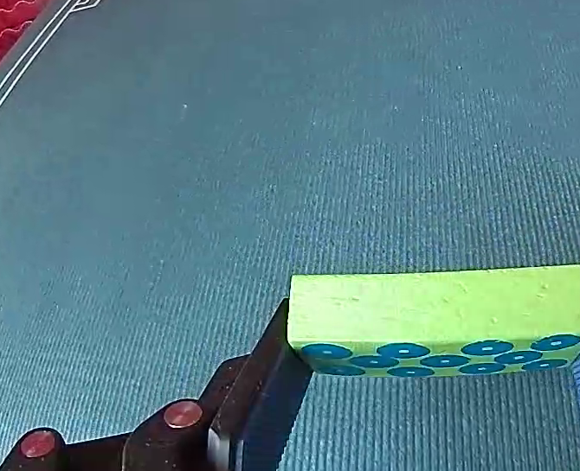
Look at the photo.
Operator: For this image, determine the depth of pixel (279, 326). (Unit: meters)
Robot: 0.11 m
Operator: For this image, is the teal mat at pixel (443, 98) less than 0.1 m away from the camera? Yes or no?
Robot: no
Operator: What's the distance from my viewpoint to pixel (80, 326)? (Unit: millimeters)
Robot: 198 mm
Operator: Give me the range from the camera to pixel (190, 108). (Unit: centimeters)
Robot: 27 cm
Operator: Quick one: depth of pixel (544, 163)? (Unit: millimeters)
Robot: 188 mm
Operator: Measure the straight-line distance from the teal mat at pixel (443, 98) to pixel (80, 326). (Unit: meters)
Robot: 0.18 m
